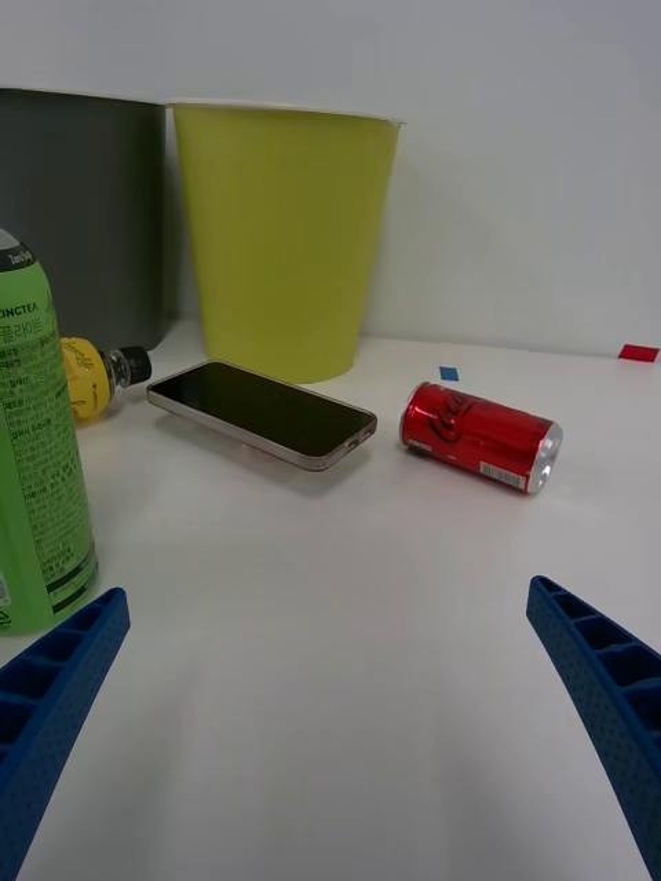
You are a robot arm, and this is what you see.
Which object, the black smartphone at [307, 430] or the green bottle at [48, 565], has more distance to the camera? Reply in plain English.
It would be the black smartphone.
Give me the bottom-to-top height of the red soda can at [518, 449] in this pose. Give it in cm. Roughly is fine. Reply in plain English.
It stands 5 cm high.
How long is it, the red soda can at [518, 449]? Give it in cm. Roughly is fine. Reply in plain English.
About 11 cm, I think.
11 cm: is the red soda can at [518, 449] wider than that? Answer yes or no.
no
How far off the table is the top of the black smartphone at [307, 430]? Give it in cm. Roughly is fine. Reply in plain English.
It reaches 4 cm.
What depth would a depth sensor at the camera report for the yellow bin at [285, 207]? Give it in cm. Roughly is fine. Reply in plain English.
Maybe 43 cm.
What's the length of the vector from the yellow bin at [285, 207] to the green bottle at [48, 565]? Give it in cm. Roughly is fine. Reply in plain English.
Roughly 32 cm in a straight line.
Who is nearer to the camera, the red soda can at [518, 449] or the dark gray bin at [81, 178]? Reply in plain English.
Closer: the red soda can
